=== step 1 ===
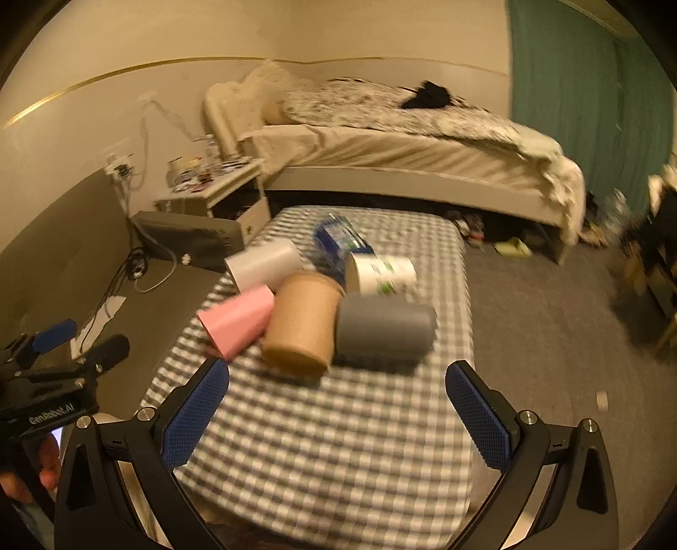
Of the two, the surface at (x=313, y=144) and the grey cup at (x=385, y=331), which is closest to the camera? grey cup at (x=385, y=331)
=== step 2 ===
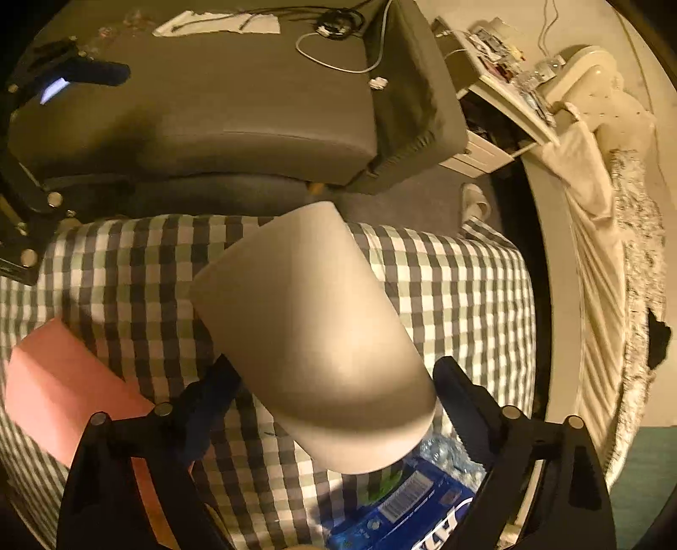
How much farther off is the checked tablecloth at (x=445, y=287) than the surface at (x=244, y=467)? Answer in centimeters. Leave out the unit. 5.7
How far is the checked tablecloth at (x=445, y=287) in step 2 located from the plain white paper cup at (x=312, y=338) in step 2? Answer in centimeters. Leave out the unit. 13.0
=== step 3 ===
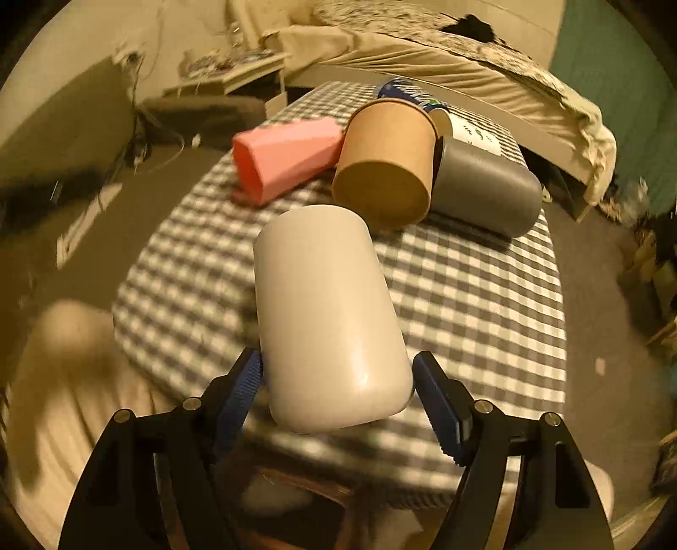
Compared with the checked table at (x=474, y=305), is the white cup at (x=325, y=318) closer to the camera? Yes
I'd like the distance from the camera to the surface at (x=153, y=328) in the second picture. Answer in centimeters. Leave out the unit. 10.8
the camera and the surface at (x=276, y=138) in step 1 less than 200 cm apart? Yes
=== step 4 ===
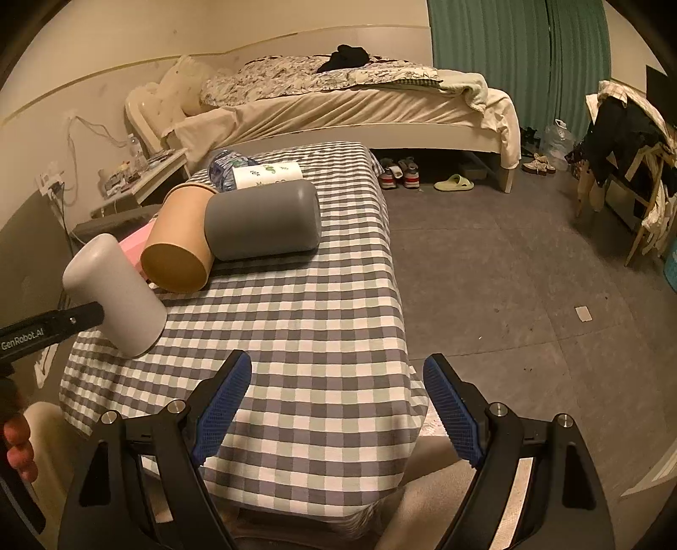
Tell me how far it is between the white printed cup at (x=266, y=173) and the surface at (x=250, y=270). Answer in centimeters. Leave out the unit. 11.6
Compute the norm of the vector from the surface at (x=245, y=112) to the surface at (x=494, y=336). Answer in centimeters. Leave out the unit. 143.7
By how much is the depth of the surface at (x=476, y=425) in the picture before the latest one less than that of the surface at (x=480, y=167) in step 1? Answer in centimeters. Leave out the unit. 96.3
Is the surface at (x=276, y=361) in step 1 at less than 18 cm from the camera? No
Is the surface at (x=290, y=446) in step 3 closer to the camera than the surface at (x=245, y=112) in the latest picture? Yes
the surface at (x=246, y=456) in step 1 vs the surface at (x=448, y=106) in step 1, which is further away surface at (x=448, y=106) in step 1
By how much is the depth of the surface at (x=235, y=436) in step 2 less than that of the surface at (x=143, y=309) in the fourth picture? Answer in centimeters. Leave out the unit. 6.2
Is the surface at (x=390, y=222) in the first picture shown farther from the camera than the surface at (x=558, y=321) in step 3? Yes
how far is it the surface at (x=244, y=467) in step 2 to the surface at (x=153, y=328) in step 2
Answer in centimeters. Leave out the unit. 9.2
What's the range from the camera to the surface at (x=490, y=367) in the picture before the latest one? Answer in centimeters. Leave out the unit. 15.2
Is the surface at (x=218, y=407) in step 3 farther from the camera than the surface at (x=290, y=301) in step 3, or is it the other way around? surface at (x=290, y=301) in step 3
